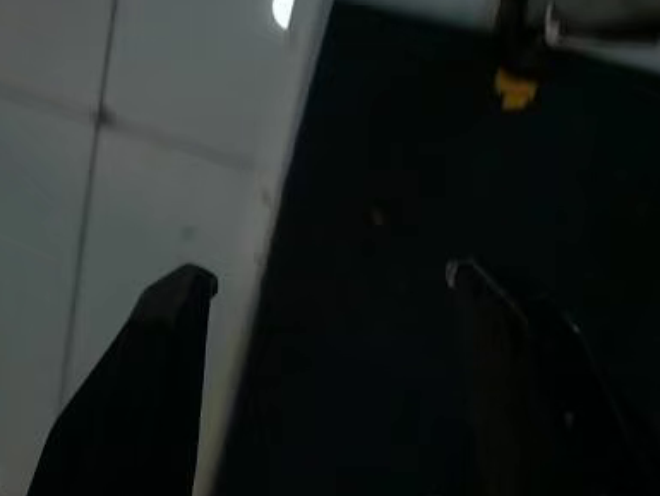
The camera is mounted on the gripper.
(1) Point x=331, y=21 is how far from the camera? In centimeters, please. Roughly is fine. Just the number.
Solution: 60
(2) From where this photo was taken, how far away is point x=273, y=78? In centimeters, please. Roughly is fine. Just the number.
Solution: 63
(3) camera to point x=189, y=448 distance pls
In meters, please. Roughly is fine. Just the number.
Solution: 0.09
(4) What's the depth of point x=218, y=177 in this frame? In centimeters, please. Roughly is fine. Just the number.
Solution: 68
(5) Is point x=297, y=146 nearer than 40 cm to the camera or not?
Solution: No.
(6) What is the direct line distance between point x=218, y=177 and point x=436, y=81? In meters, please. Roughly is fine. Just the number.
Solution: 0.23
